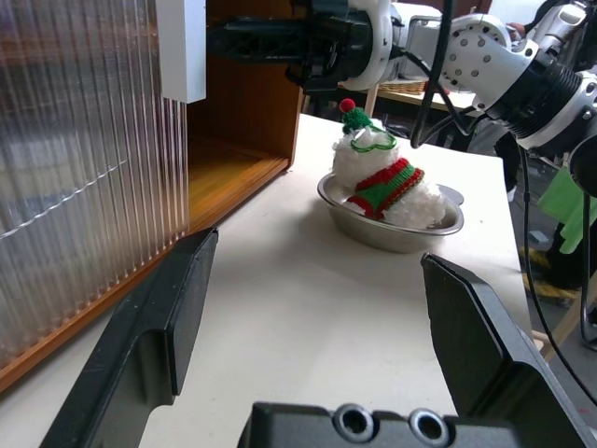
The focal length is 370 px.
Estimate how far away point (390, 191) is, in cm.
35.1
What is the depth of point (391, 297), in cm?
29.9
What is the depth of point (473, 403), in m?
0.078
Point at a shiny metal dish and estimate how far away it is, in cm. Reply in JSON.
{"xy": [382, 235], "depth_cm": 34.1}
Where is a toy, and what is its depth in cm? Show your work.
Location: (393, 190)
Opposite edges: (347, 200), (399, 154)
Span in pixels = √((399 - 347)² + (200 - 154)²) = 69 px
True span ≈ 6.6 cm
Distance = focal length × true span / span in pixels = 370 × 6.6 / 69 = 35.4 cm
